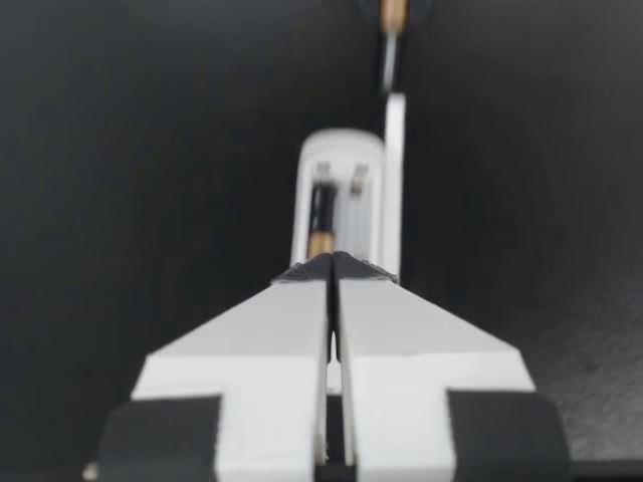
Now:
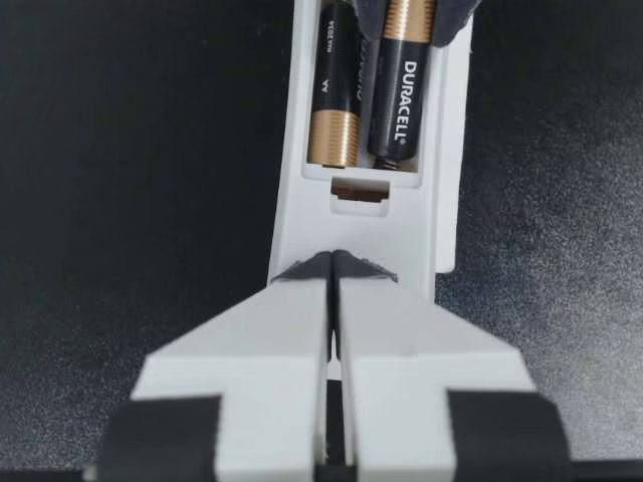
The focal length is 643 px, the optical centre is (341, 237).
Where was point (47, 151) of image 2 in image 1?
[148, 273]
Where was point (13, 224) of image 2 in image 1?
[124, 316]
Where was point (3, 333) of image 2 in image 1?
[112, 384]
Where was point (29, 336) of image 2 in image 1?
[129, 385]
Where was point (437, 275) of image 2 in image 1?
hidden
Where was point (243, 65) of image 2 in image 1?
[267, 222]
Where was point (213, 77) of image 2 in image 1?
[249, 229]
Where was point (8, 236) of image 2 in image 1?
[120, 324]
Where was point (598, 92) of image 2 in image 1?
[479, 230]
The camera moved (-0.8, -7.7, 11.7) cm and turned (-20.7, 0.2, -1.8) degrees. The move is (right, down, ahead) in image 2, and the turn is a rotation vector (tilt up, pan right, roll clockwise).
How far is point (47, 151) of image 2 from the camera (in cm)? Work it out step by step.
Match in image 1: (148, 273)
Lens distortion: small
Corrected for the turn = (148, 273) rotated by (20.7, -0.2, 1.8) degrees = (139, 28)
Shift in y = 28 − 151 = -123 px
Pixels from centre = 28 − 237 = -209 px
Depth = (focal length × move down − pixels from centre × move ahead) / shift = (643 × (-7.7) − (-209) × 11.7) / (-123) = (-4951.1 − (-2445.3)) / (-123) = -2505.8 / (-123) = 20.4 cm
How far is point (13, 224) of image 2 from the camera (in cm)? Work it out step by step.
Match in image 1: (124, 316)
Lens distortion: small
Corrected for the turn = (124, 316) rotated by (20.7, -0.2, 1.8) degrees = (118, 73)
Shift in y = 73 − 224 = -151 px
Pixels from centre = 73 − 237 = -164 px
Depth = (focal length × move down − pixels from centre × move ahead) / shift = (643 × (-7.7) − (-164) × 11.7) / (-151) = (-4951.1 − (-1918.8)) / (-151) = -3032.3 / (-151) = 20.1 cm
